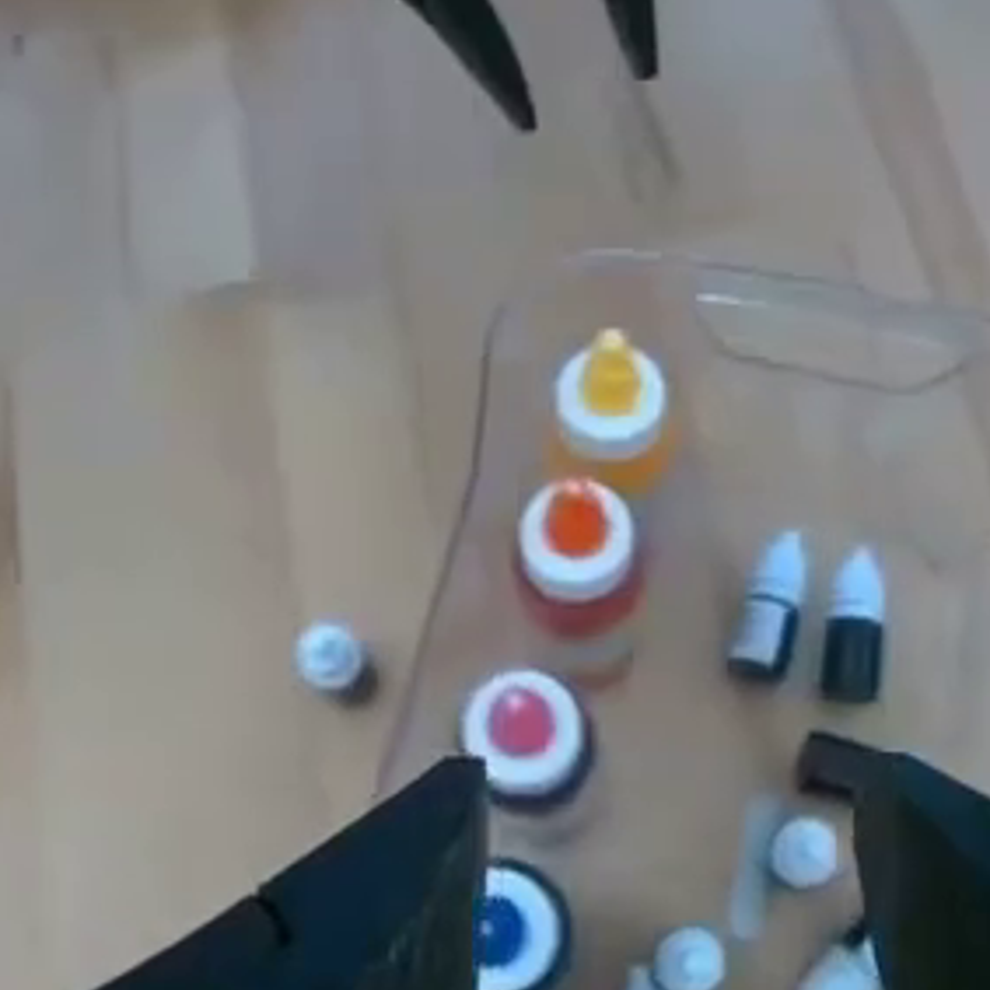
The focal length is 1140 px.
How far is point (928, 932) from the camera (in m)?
0.09
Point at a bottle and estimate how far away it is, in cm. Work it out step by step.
Location: (610, 390)
Edges: (557, 414), (666, 414)
Size in pixels = 666 − 557 = 109 px
Real size ≈ 2.8 cm
Distance from the camera = focal length × real size / size in pixels = 1140 × 2.8 / 109 = 29.3 cm
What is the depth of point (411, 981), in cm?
7.7
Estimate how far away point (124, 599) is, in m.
0.38
